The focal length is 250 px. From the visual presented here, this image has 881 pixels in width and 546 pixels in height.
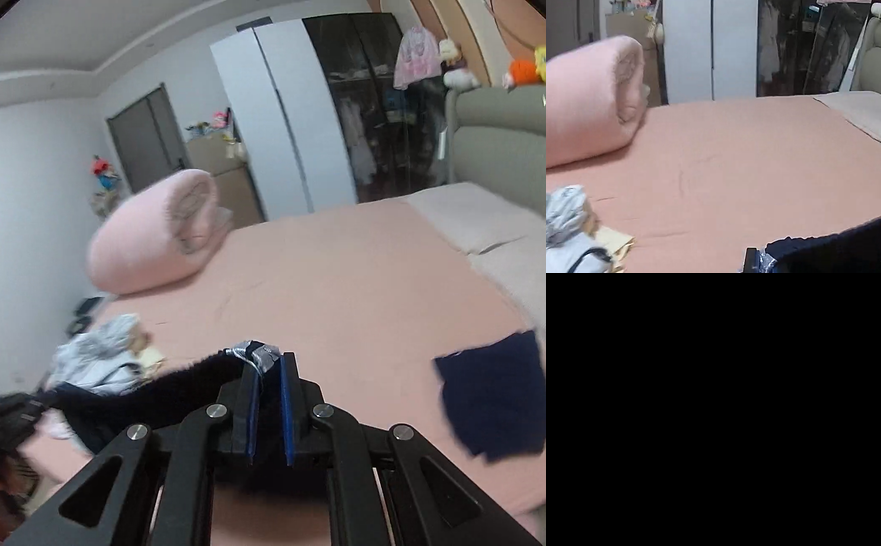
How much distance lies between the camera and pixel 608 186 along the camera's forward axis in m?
0.443

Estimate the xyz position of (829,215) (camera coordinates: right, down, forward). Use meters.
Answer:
(0.172, 0.115, 0.324)

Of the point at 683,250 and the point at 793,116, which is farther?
the point at 793,116

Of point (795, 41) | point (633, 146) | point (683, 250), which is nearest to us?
point (683, 250)

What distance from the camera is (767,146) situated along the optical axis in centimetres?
50.8

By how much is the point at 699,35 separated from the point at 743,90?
676 mm

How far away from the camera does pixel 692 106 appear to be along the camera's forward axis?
0.676 meters

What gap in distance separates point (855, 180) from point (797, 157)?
0.126 meters

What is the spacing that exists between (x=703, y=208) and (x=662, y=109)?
0.374m

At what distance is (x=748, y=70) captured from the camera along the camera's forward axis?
2260mm

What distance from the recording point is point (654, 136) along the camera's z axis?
1.869ft

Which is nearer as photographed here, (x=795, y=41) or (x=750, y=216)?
(x=750, y=216)

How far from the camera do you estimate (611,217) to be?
0.378 metres

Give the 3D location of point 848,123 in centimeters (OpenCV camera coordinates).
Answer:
(34.7, -4.8, 57.8)

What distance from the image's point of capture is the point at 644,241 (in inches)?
12.81

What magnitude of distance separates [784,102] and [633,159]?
427mm

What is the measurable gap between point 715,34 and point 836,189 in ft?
6.564

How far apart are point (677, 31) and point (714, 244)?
2068 mm

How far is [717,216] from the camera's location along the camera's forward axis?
355 mm

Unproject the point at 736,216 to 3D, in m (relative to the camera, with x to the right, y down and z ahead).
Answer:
(0.032, 0.118, 0.349)

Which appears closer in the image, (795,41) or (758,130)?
(758,130)

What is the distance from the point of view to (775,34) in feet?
6.572

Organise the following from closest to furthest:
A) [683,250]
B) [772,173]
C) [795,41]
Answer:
[683,250], [772,173], [795,41]
